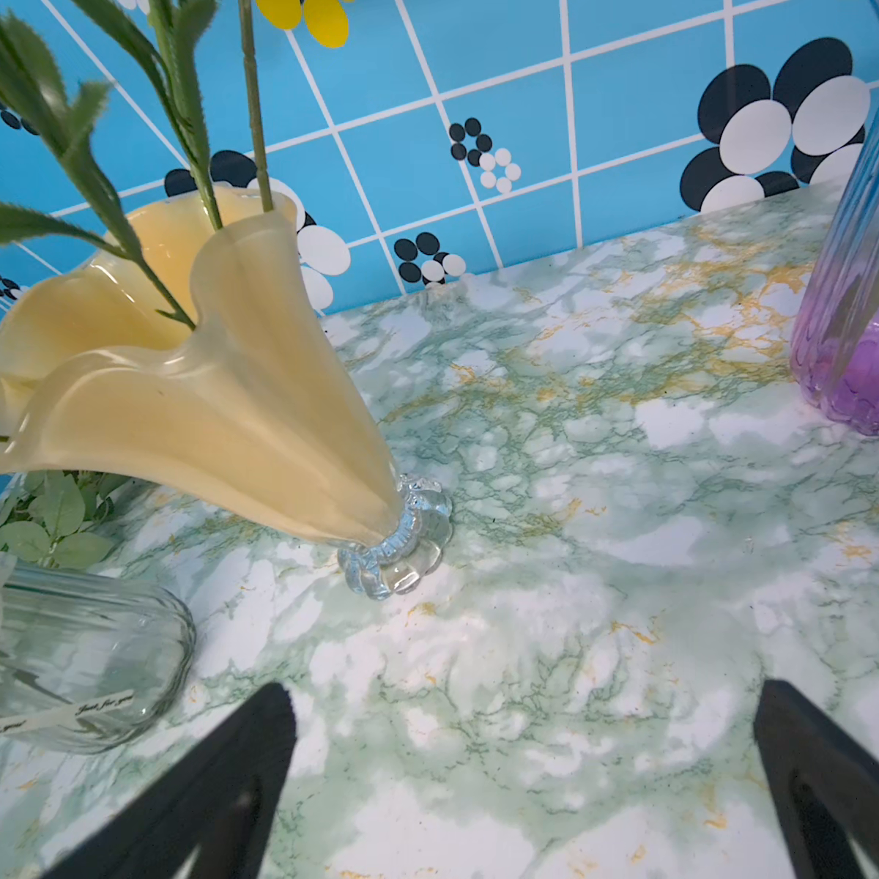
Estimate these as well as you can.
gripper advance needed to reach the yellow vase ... 114 mm
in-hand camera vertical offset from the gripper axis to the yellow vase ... 6 mm up
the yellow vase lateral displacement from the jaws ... 115 mm left
